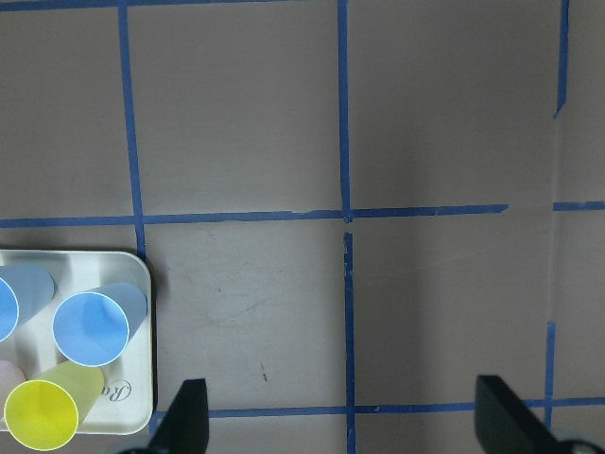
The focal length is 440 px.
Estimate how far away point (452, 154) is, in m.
0.494
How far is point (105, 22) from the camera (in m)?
0.476
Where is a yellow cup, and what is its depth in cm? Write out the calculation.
Location: (47, 407)
Endpoints: (24, 382), (82, 420)
Span in pixels = sqrt((82 - 24)^2 + (420 - 382)^2) = 69 px
True span: about 7.0 cm
Depth = focal length * true span / span in pixels = 440 * 7.0 / 69 = 44.6 cm
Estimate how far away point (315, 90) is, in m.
0.485
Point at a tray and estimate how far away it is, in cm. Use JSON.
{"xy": [123, 409], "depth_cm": 52.7}
